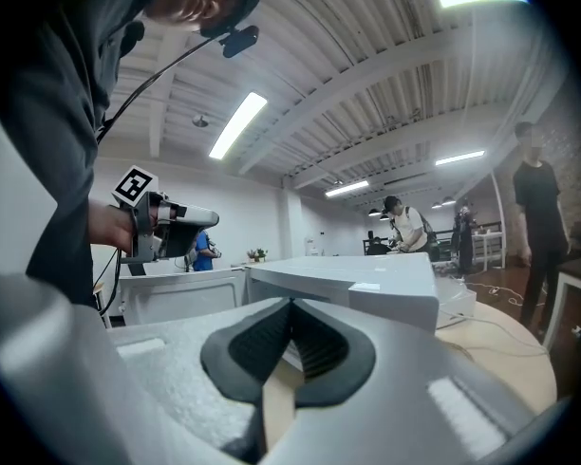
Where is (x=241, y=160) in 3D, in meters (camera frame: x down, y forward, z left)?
(-1.392, 2.549, 0.952)

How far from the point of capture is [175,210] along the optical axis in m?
0.18

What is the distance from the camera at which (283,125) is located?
1691mm

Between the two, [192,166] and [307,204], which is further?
[307,204]

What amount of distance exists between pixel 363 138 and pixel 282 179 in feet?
6.75

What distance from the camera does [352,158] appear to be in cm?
245.8

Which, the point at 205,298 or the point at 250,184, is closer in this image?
the point at 205,298

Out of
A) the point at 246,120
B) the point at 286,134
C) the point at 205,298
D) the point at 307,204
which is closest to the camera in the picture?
the point at 205,298

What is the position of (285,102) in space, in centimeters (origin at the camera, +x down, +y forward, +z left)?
(-167.5, 148.3, 7.1)

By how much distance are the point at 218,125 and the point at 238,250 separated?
2140 millimetres

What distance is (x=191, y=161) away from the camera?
2.10m

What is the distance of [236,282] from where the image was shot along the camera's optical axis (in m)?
0.35

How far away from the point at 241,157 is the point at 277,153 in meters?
0.71

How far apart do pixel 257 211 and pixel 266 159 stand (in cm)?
109.9

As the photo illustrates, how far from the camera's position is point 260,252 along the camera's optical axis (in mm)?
2561

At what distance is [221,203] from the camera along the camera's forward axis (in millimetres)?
2500

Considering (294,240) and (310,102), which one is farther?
(294,240)

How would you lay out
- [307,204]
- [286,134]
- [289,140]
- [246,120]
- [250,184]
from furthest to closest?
[307,204]
[250,184]
[289,140]
[286,134]
[246,120]

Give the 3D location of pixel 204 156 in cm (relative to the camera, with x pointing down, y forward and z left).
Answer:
(-141.9, 226.2, 160.0)

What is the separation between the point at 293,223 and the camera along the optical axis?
11.245 feet

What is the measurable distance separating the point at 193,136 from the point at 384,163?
13.417ft

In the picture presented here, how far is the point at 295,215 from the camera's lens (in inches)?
137.71

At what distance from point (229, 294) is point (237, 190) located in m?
2.75
